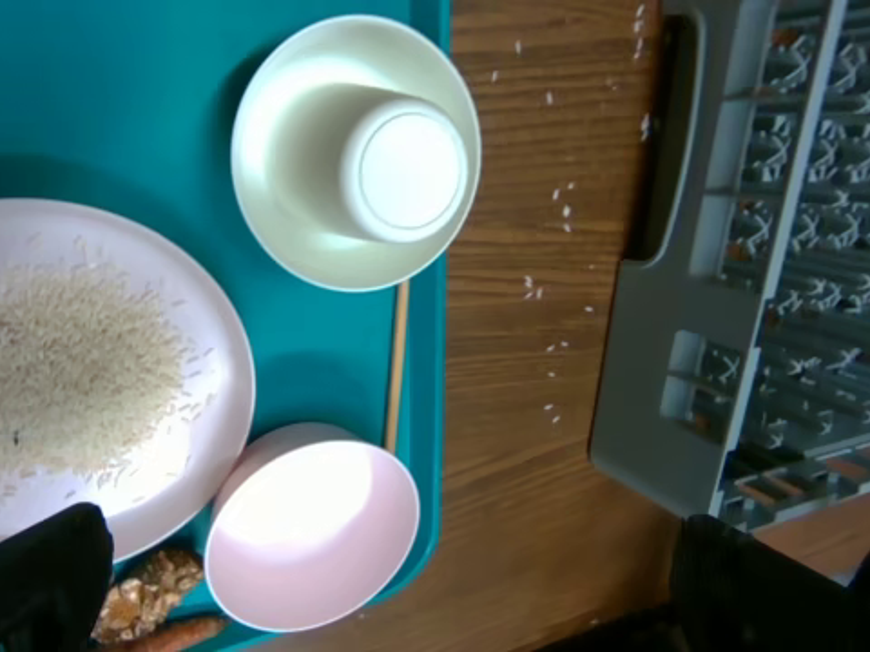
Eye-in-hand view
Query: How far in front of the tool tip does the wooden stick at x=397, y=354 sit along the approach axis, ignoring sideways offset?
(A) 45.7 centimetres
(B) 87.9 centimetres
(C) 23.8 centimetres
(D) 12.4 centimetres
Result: C
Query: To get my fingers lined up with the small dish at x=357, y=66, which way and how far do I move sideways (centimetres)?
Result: 1.5 centimetres to the left
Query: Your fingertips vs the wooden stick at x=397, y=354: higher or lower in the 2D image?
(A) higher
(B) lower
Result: B
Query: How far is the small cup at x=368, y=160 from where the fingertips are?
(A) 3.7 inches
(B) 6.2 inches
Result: B
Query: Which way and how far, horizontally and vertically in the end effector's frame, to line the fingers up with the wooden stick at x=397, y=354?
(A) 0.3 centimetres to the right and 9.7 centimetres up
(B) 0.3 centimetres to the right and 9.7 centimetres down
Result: B
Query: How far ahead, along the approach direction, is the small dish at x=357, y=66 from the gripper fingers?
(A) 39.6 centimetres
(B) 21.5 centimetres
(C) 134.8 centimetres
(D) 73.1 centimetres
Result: B
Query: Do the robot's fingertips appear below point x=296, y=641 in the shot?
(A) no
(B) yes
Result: A
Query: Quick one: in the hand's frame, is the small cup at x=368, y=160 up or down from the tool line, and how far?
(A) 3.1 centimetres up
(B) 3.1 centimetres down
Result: A
